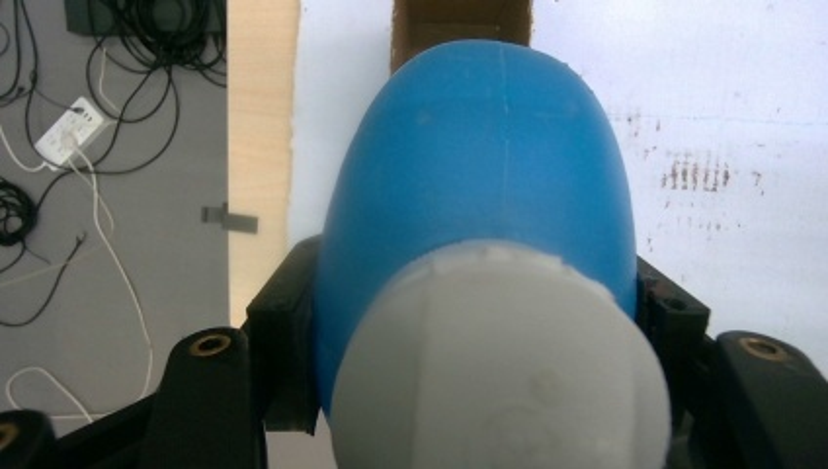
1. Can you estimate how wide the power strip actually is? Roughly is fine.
10cm
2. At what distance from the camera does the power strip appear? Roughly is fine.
116cm
